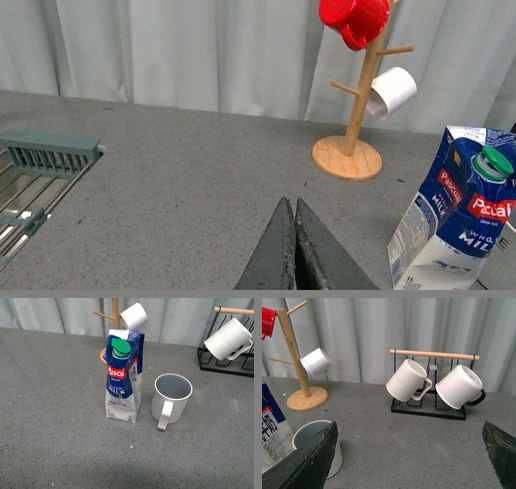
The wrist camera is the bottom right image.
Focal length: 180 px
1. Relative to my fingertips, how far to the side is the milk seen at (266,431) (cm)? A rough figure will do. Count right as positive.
-22
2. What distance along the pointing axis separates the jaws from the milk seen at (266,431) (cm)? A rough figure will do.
14
